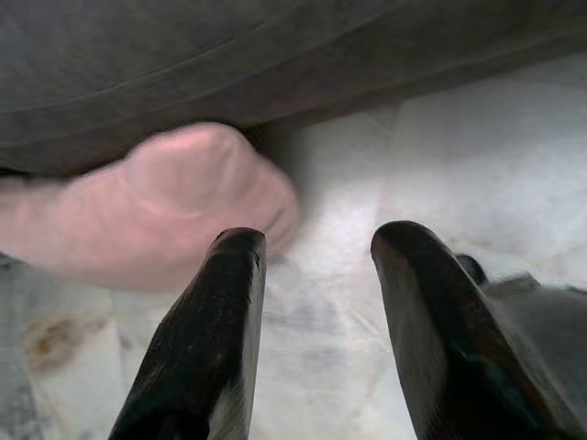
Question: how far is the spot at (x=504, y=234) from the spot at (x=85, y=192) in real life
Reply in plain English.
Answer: A string stretched from the spot at (x=85, y=192) to the spot at (x=504, y=234) would measure 58.6 cm.

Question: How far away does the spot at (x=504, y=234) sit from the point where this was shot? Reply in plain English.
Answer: The estimated depth of the spot at (x=504, y=234) from the camera is 58.0 cm.

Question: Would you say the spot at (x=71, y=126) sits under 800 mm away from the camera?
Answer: Yes.

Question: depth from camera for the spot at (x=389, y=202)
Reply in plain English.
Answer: From where the picture was taken, the spot at (x=389, y=202) is about 62.1 cm away.

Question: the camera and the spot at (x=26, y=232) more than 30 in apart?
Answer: No.

